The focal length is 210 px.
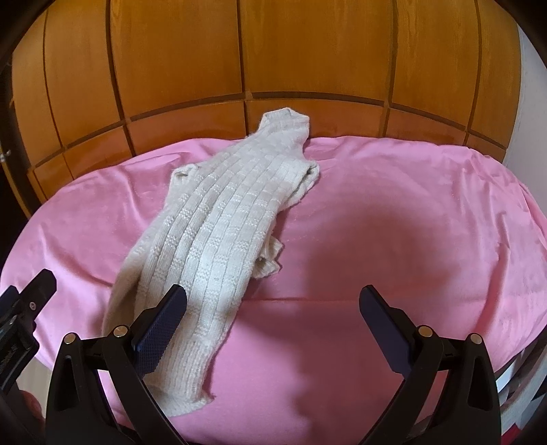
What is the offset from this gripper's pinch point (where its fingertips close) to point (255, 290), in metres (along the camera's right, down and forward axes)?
(-0.020, 0.037, 0.107)

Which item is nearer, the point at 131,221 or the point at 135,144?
the point at 131,221

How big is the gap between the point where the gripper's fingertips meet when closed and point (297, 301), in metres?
0.105

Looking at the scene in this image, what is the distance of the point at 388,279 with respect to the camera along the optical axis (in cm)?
23.7

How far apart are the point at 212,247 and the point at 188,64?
467 millimetres

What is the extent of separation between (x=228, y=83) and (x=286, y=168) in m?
0.299

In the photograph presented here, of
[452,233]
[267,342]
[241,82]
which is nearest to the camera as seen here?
[267,342]

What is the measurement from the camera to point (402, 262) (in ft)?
0.825

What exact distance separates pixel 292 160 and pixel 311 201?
91 millimetres

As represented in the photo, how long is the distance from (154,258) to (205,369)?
12.7 cm

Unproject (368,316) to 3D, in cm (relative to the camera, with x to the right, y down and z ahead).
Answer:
(4.8, 4.5, 9.1)

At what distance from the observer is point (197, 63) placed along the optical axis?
37.4cm

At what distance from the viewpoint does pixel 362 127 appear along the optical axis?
495mm

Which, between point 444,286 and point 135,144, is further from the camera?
point 135,144

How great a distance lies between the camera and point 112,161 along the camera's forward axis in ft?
1.744

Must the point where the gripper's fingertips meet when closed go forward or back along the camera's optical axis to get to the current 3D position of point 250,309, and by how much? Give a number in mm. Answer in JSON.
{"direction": "forward", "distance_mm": 84}

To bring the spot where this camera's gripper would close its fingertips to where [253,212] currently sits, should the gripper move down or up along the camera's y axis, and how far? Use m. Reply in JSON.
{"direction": "up", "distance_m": 0.056}

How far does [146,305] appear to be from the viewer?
0.591ft

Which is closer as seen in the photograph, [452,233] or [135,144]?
[452,233]

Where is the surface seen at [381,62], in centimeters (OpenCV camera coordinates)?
(28.1, -42.6, 36.0)

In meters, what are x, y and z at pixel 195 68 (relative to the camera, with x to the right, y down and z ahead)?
(-0.188, -0.390, 0.384)

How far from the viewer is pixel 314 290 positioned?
0.773 ft

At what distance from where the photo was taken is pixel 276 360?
180mm

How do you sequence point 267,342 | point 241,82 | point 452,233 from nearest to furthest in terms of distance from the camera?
point 267,342, point 452,233, point 241,82

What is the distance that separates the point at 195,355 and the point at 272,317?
0.091m

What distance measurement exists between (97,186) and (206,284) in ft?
1.581

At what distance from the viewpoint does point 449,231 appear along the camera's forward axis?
0.273 meters
